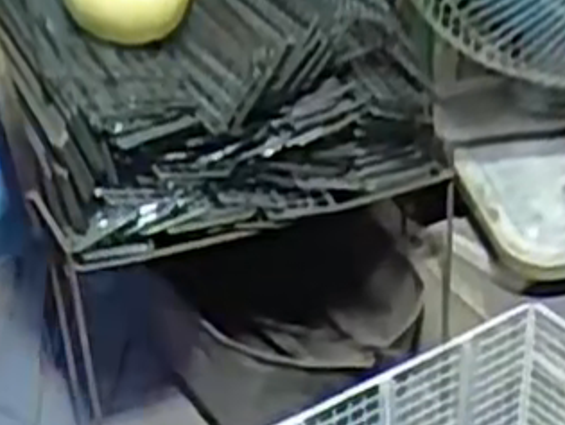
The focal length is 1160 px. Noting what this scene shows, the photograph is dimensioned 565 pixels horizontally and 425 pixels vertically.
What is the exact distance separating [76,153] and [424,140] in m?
0.281

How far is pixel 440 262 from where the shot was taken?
3.409 feet

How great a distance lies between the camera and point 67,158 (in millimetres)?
798

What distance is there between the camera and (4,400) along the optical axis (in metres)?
1.129

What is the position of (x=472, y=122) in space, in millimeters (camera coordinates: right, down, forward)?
(170, -80, 1054)

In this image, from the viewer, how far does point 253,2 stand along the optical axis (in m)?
0.874

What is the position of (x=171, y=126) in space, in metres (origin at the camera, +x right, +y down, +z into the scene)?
(-0.078, -0.061, 0.813)

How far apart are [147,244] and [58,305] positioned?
0.104m

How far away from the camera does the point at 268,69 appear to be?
805mm

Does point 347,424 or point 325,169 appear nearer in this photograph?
point 347,424

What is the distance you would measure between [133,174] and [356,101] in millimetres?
175

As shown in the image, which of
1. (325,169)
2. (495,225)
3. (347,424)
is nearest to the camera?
(347,424)

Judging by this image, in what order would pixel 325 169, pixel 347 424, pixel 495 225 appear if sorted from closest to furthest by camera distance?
pixel 347 424 < pixel 325 169 < pixel 495 225

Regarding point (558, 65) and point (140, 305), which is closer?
point (558, 65)

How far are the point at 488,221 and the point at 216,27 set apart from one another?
30.0 centimetres

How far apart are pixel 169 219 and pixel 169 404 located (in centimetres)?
32.0

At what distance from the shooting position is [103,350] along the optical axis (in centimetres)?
112.5

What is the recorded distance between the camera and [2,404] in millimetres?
1120

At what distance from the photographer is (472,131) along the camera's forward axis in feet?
3.431

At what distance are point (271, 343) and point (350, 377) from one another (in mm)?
181

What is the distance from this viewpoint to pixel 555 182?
0.982 m

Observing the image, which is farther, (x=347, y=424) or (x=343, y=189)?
(x=343, y=189)

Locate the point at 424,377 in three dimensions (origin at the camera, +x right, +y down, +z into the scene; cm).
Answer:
(10.0, 11.7, 82.6)
